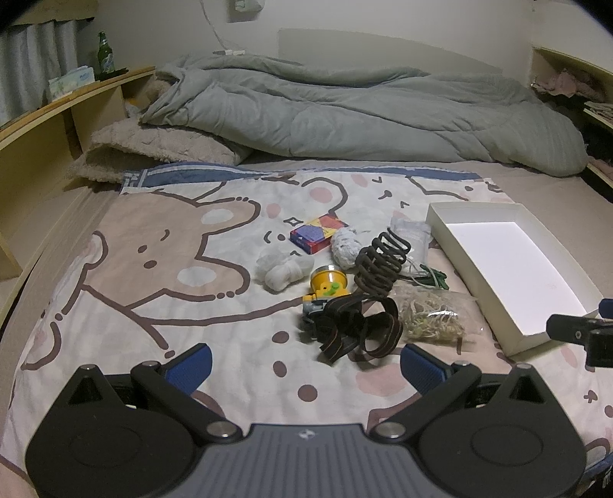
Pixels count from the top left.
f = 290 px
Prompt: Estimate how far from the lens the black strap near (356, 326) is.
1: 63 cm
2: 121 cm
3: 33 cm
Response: 3

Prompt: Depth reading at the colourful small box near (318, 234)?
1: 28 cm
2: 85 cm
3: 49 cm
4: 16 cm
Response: 3

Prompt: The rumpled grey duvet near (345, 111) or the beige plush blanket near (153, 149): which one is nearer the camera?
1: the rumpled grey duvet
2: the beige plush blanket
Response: 2

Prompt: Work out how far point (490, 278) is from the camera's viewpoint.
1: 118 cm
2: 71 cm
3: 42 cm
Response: 3

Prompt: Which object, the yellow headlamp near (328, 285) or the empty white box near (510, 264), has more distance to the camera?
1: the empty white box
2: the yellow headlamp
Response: 1

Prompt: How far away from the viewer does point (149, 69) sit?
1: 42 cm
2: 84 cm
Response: 2

